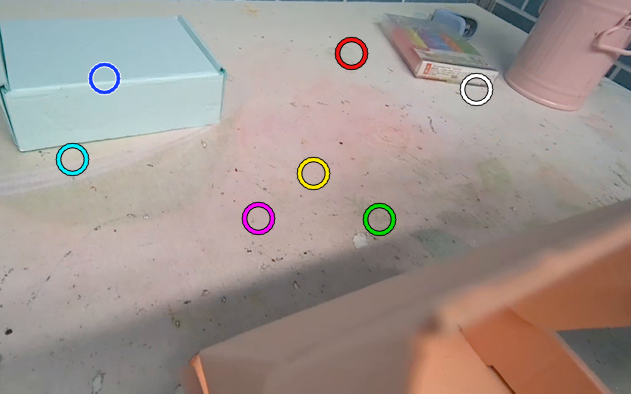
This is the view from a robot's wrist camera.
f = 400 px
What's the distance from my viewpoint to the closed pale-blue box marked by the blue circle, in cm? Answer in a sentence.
The scene depth at the closed pale-blue box marked by the blue circle is 25.9 centimetres.

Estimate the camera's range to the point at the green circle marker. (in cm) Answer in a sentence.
The point at the green circle marker lies at roughly 29.6 centimetres from the camera.

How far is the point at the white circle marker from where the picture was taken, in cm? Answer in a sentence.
The camera sees the point at the white circle marker at a depth of 50.9 centimetres.

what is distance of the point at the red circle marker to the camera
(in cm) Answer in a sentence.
The range from the camera to the point at the red circle marker is 50.2 centimetres.

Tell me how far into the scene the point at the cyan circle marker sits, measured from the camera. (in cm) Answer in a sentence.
From where the picture was taken, the point at the cyan circle marker is about 25.6 centimetres away.

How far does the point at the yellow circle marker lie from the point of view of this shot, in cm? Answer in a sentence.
The estimated depth of the point at the yellow circle marker from the camera is 31.5 centimetres.

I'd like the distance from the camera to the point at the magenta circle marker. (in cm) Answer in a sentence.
Looking through the camera, the point at the magenta circle marker is about 26.4 centimetres away.

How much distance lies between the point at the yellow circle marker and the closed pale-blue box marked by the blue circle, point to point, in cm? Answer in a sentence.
The straight-line distance between the point at the yellow circle marker and the closed pale-blue box marked by the blue circle is 16.4 centimetres.

